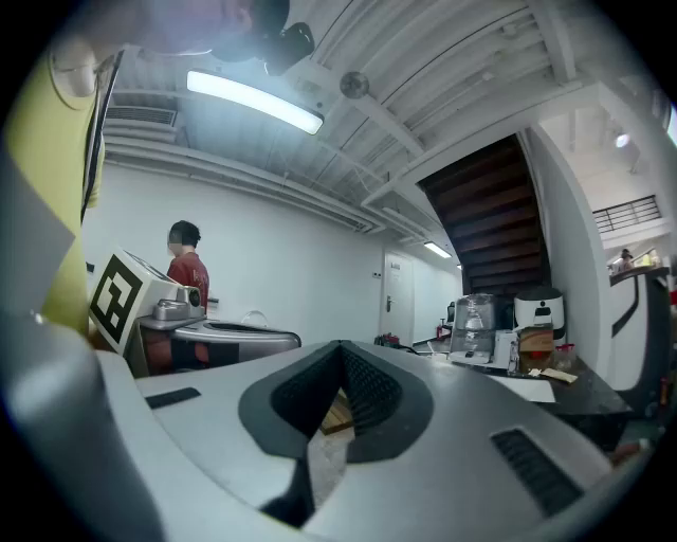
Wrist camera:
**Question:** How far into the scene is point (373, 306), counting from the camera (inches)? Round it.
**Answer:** 115 inches

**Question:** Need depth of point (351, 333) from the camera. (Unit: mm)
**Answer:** 2562 millimeters

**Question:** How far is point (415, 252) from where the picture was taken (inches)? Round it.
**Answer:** 156 inches

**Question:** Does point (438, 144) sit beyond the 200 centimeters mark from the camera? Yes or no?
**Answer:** no

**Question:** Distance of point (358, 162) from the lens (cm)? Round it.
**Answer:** 163 centimeters

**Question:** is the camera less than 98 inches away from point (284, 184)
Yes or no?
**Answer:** yes

